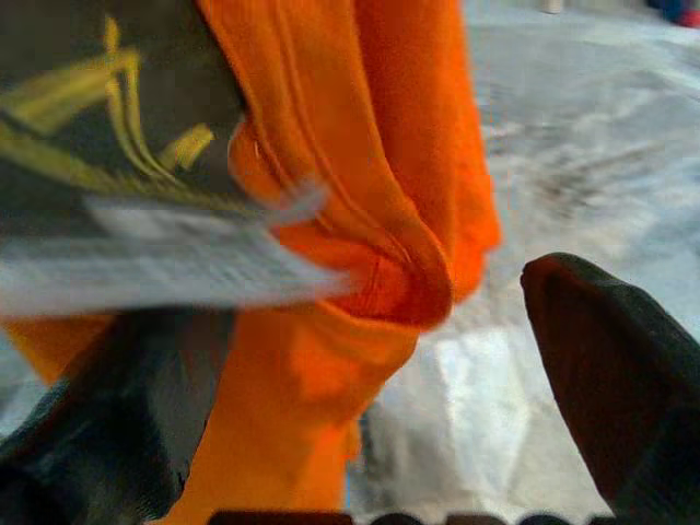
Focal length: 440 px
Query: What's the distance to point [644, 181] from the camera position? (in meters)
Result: 1.056 meters.
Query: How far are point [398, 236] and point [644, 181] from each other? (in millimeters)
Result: 1199 millimeters.
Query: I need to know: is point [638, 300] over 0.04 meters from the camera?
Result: Yes.
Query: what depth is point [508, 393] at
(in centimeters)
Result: 77.8 centimeters.
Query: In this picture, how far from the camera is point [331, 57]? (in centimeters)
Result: 7.9 centimeters.
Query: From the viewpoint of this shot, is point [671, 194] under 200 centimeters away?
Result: Yes.
